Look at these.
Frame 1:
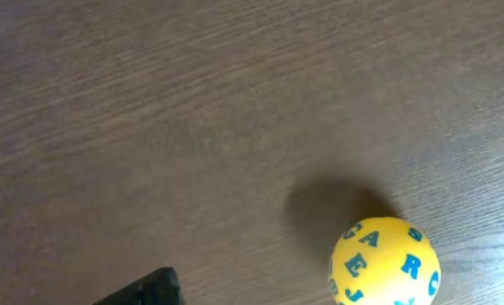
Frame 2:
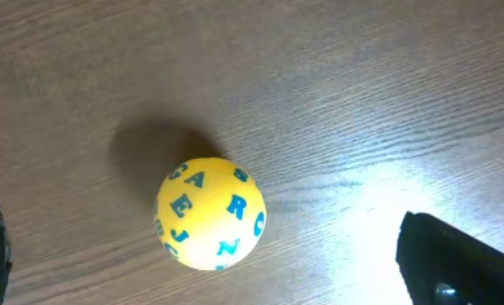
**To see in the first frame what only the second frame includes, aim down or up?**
down

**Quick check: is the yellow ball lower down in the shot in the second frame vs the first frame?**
no

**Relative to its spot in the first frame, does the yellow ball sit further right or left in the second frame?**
left

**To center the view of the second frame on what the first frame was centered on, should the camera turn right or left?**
left

